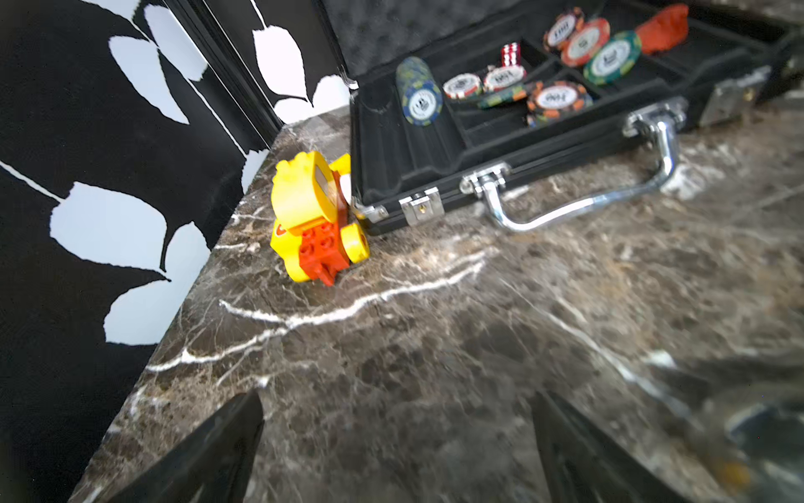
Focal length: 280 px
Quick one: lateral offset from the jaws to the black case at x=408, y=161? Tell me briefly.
From here, 12 mm to the right.
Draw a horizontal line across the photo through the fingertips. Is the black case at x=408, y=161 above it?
Yes.
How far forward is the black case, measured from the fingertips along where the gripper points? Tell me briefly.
Roughly 190 mm.
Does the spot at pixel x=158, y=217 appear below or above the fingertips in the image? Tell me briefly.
The spot at pixel x=158, y=217 appears above the fingertips in the image.
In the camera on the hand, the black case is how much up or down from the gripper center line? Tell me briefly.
Just 37 mm up.
